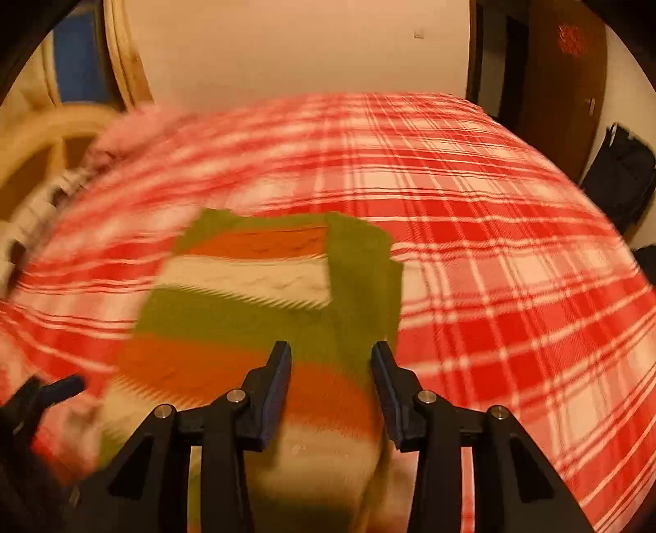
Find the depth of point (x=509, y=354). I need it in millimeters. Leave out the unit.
157

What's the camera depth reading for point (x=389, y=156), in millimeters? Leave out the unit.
362

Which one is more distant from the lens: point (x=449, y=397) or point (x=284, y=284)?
point (x=284, y=284)

